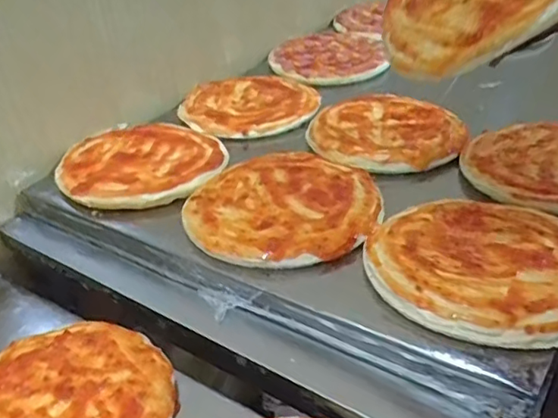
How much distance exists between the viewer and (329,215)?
574mm

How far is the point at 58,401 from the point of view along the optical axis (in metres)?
0.495

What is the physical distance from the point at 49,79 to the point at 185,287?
32.8 centimetres

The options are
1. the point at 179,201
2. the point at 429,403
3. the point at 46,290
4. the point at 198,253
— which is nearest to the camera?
the point at 429,403

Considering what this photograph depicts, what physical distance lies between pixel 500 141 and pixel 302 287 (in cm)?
33.9

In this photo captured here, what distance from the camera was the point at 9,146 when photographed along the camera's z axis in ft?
2.264

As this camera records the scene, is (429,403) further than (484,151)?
No

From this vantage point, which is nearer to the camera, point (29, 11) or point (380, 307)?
point (380, 307)

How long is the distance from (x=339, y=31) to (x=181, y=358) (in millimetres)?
723

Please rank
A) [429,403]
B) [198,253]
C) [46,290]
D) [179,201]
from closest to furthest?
[429,403] → [198,253] → [179,201] → [46,290]

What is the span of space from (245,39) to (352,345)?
661 millimetres

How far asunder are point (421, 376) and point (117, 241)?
13.59 inches

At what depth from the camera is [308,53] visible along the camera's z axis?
1.001 m

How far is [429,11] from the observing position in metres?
0.457

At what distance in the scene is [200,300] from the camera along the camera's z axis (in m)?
0.571

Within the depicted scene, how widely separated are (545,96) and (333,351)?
753mm

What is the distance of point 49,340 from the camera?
0.549m

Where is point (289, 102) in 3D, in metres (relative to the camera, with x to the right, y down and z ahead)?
(0.015, -0.151, 0.832)

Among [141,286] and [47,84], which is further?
[47,84]

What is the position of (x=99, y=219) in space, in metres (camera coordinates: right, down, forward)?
(-0.196, 0.011, 0.641)

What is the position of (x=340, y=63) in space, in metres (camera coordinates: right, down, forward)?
(0.101, -0.242, 0.973)

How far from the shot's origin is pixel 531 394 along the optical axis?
412mm

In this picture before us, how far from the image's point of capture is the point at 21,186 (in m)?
0.706
